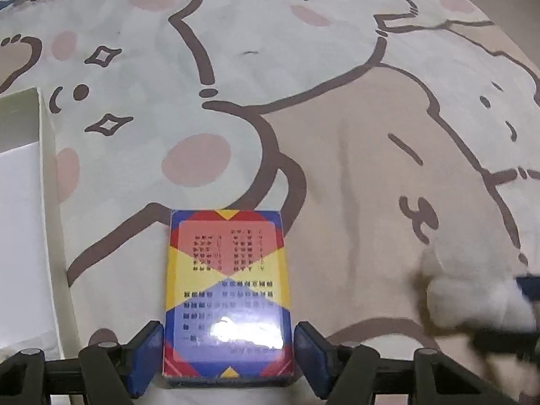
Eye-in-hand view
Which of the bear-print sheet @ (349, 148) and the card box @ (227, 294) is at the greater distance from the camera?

The bear-print sheet

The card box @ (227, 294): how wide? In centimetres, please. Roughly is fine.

5 cm

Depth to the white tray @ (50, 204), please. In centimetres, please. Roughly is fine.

18 cm

